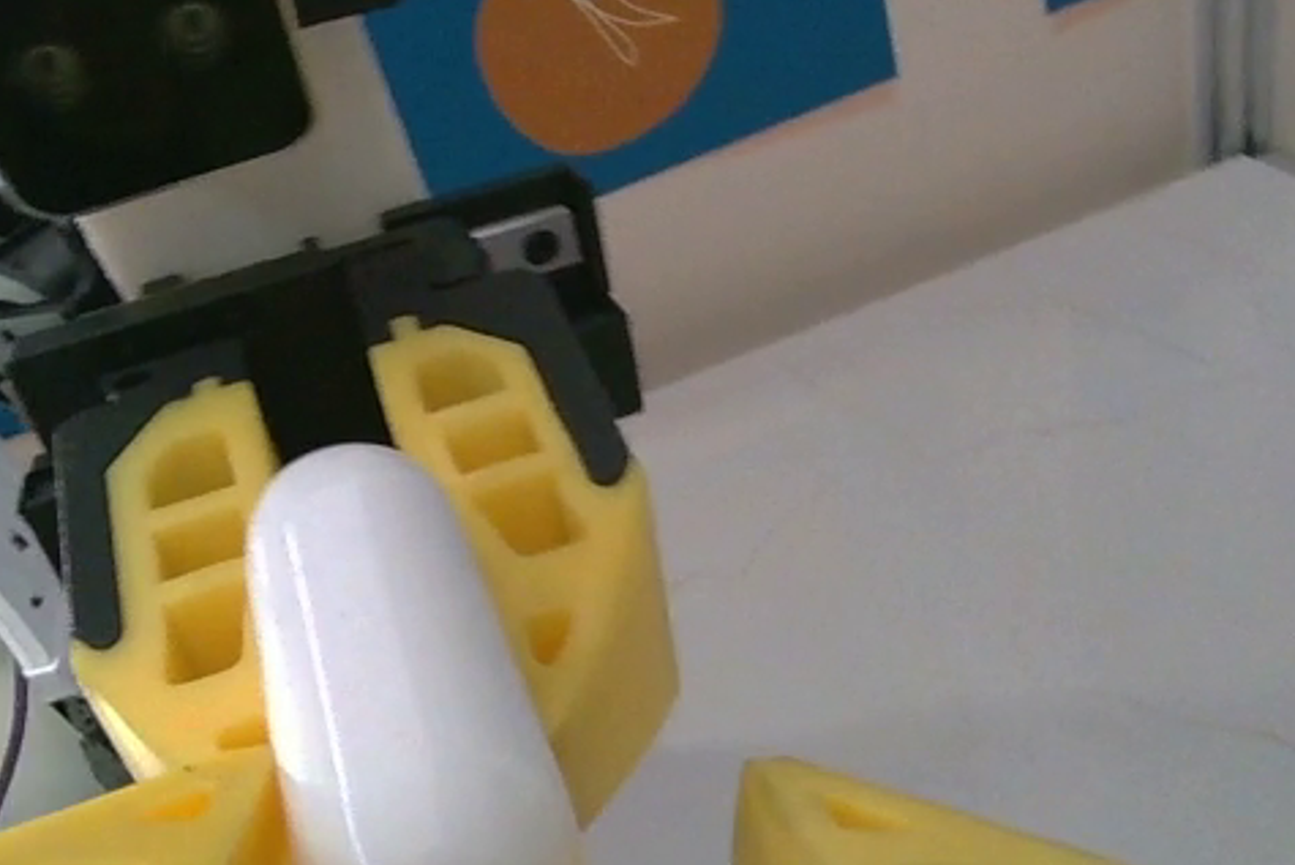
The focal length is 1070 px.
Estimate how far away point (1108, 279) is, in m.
0.689
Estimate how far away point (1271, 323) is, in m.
0.604
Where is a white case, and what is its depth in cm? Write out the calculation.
Position in the image: (407, 724)
Endpoints: (282, 795), (550, 745)
Apparent size = √((550 - 282)² + (795 - 745)²) = 273 px
Real size ≈ 2.1 cm
Depth = focal length × real size / apparent size = 1070 × 2.1 / 273 = 8.2 cm
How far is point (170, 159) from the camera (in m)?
0.140
